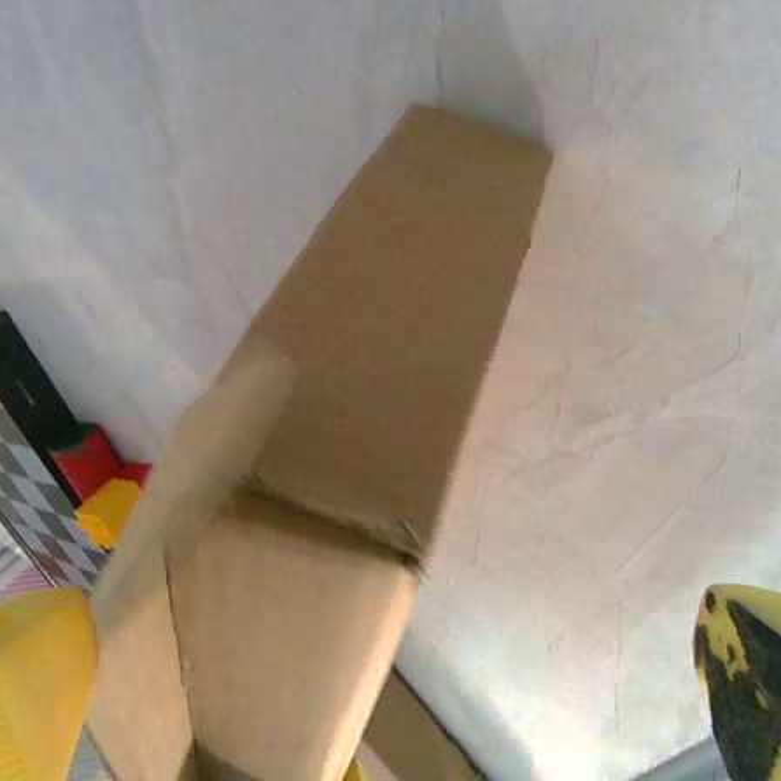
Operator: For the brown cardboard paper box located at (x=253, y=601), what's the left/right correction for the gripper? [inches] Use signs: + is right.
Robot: -1
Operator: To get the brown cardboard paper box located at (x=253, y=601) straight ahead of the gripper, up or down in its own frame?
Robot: down
